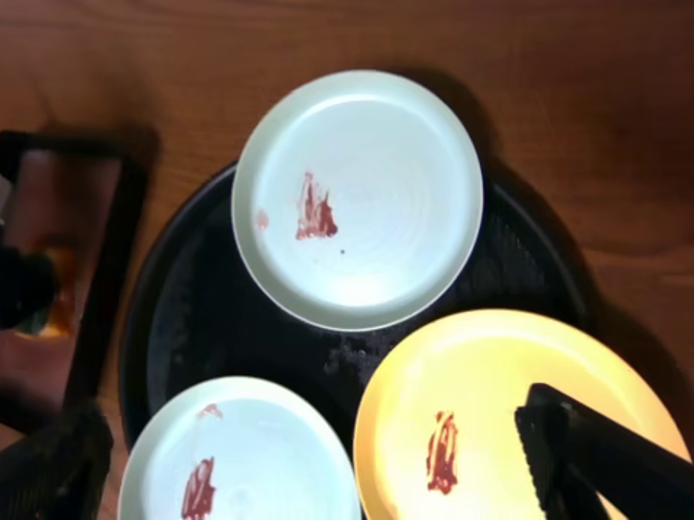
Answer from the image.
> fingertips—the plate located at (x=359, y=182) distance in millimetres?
around 275mm
